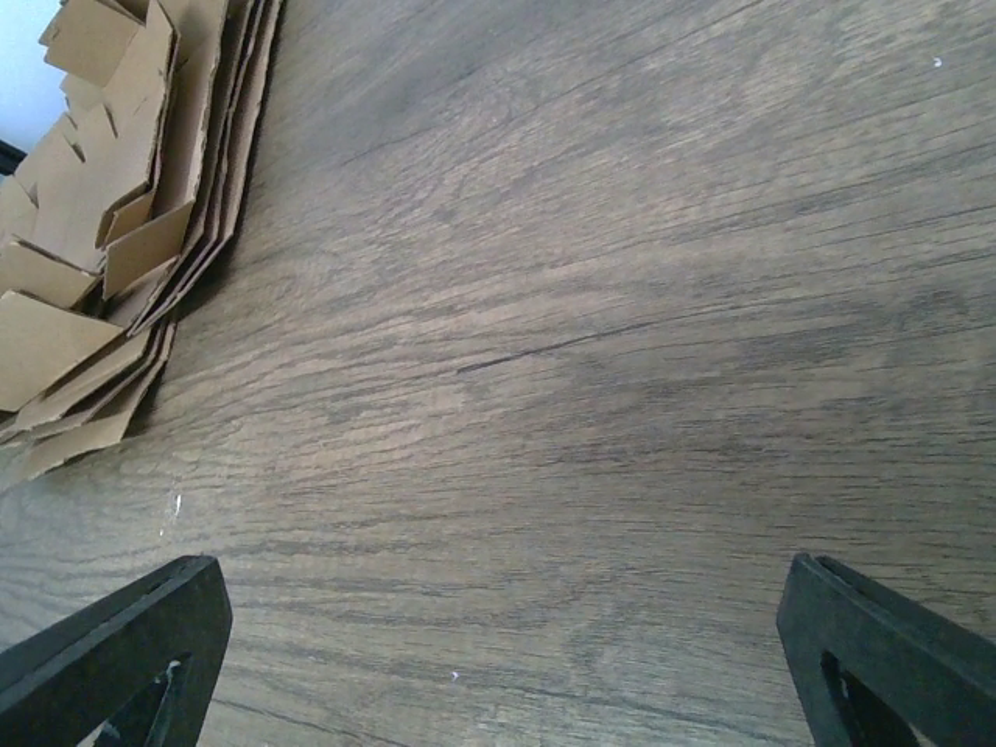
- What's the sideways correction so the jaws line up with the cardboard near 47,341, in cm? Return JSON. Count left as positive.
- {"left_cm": 28.3}
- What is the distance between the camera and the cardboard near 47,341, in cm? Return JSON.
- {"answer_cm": 37.3}
